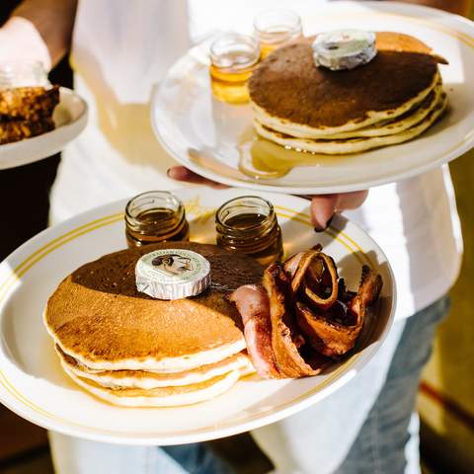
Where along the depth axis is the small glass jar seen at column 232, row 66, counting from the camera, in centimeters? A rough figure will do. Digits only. 93
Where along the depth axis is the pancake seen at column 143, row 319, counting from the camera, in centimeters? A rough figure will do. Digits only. 71
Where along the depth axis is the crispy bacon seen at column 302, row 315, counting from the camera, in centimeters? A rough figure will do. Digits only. 69
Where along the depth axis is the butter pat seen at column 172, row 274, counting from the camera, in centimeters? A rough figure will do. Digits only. 72
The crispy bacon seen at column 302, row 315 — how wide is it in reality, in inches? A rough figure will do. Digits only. 3
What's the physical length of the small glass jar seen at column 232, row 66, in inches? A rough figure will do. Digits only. 2
